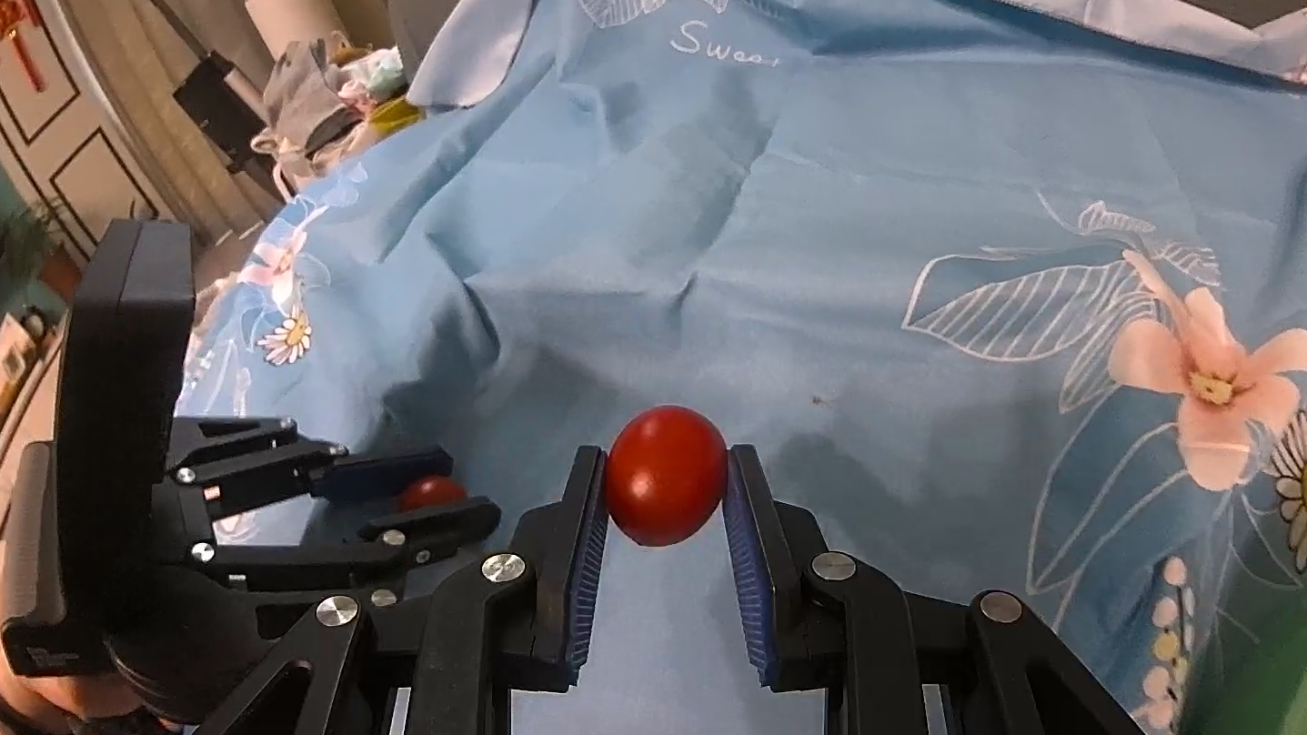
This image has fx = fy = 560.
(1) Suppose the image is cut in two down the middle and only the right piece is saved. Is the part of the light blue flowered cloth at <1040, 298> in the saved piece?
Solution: Yes.
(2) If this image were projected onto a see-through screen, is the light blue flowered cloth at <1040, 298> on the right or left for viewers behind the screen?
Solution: Left.
